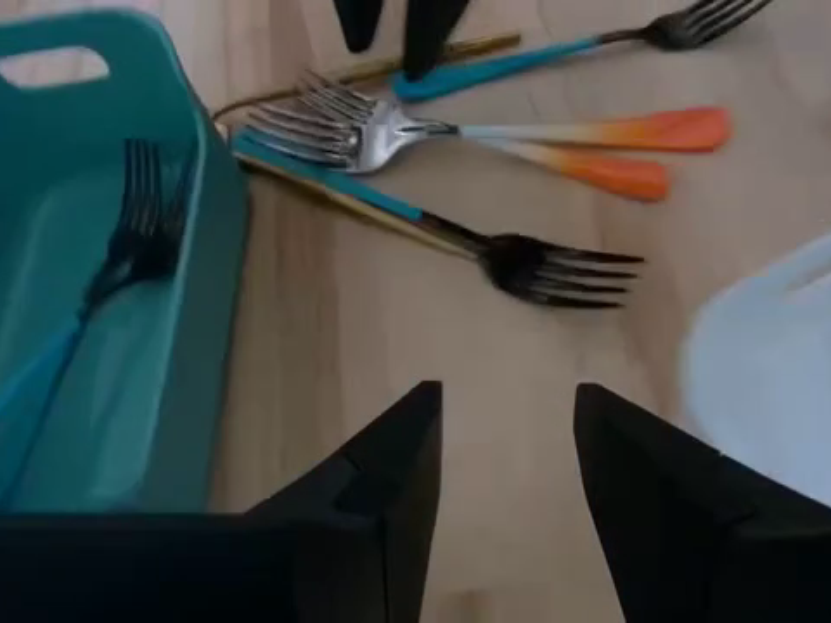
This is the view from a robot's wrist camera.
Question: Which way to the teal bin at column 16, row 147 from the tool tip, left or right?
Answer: Left

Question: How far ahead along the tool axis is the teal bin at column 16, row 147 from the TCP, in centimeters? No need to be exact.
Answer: 17 centimeters

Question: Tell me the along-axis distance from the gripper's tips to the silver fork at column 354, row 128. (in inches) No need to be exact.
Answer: 7 inches

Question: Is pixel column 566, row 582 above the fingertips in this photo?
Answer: No

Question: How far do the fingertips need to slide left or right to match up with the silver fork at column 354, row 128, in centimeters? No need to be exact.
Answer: 6 centimeters to the left

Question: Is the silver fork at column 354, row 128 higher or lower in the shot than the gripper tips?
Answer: Higher

